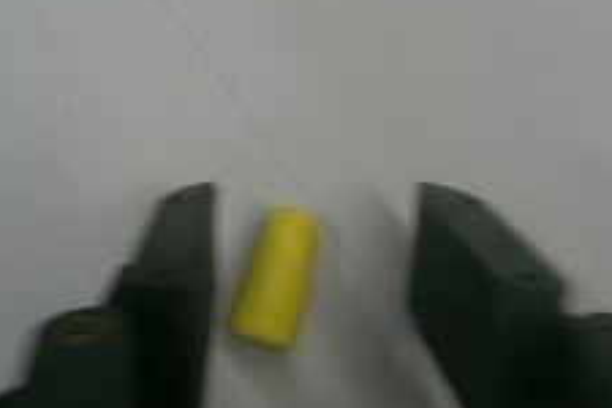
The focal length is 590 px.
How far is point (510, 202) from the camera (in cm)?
11.6
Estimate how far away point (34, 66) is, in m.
0.12
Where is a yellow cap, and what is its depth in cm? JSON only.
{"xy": [276, 278], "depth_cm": 10.0}
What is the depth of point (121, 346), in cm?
6.3
